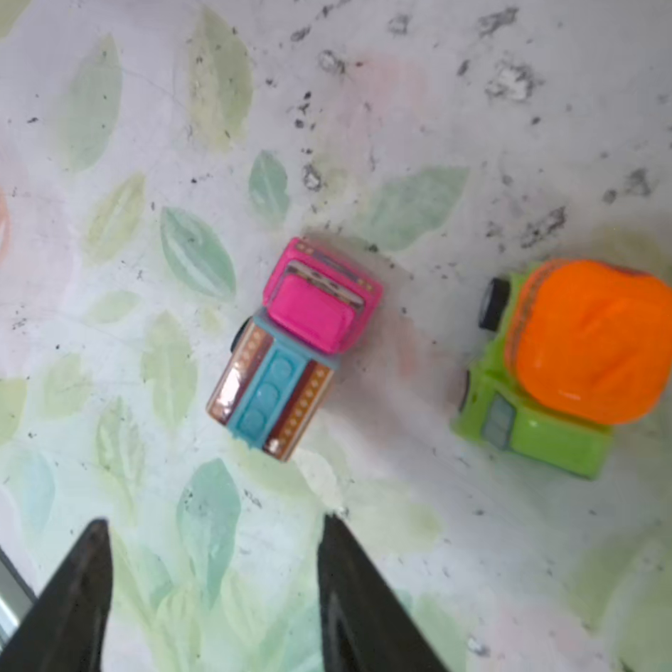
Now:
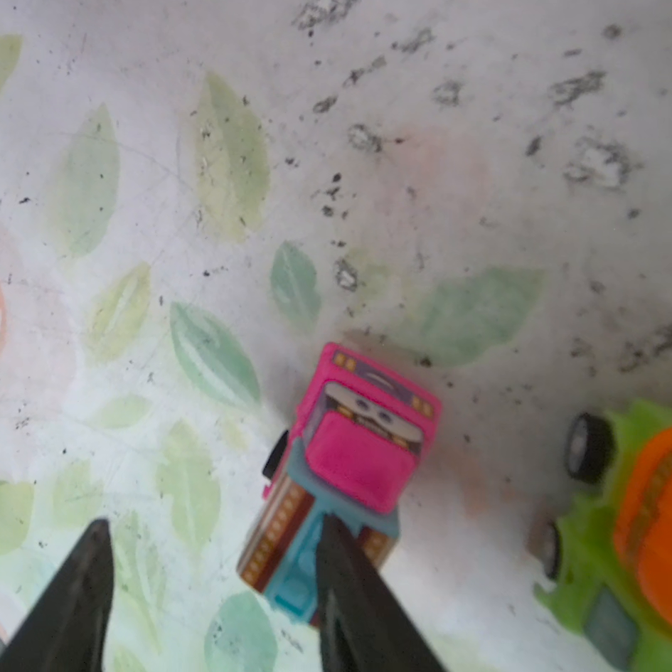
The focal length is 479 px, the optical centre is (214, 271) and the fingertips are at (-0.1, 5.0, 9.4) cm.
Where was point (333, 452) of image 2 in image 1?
[289, 307]
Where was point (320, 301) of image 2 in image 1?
[289, 200]
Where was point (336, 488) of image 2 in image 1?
[290, 332]
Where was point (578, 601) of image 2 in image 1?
[478, 413]
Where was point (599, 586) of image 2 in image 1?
[493, 394]
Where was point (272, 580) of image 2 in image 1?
[233, 413]
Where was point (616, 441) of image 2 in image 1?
[511, 289]
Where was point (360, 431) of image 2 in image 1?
[313, 290]
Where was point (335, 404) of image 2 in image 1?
[295, 271]
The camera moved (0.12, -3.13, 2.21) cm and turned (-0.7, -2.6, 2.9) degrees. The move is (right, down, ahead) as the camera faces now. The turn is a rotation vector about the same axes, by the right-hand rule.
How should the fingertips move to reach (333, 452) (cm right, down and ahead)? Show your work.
Same point in image 1: (289, 307)
Lens distortion: small
Without the rotation = (289, 307) rotated by (0.7, 2.6, -2.9) degrees = (313, 297)
Parallax in y = 297 - 452 = -155 px
Pixels from centre = 297 - 271 = 26 px
Depth = (focal length * move down - pixels from centre * move ahead) / parallax = (479 * (-3.13) - 26 * 2.21) / (-155) = (-1499.27 - 57.46) / (-155) = -1556.73 / (-155) = 10.0 cm
Right of the camera ≈ 2.5 cm
Down from the camera ≈ 3.6 cm
From the fingertips = (right, down, depth) - fingertips = (2.5, 3.6, 10.0) - (-0.1, 5.0, 9.4) = (2.6, -1.4, 0.6) cm
Between the fingers? maybe
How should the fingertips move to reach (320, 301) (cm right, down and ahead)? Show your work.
Same point in image 1: (289, 200)
Lens distortion: small
Without the rotation = (289, 200) rotated by (0.7, 2.6, -2.9) degrees = (308, 189)
Parallax in y = 189 - 301 = -112 px
Pixels from centre = 189 - 271 = -82 px
Depth = (focal length * move down - pixels from centre * move ahead) / parallax = (479 * (-3.13) - (-82) * 2.21) / (-112) = (-1499.27 - (-181.22)) / (-112) = -1318.05 / (-112) = 11.8 cm
Right of the camera = (x - centre x) * depth / focal length = (320 - 214) * 11.8 / 479 = 2.6 cm
Down from the camera = (y - centre y) * depth / focal length = (301 - 271) * 11.8 / 479 = 0.7 cm
From the fingertips = (right, down, depth) - fingertips = (2.6, 0.7, 11.8) - (-0.1, 5.0, 9.4) = (2.7, -4.3, 2.4) cm
Between the fingers? no
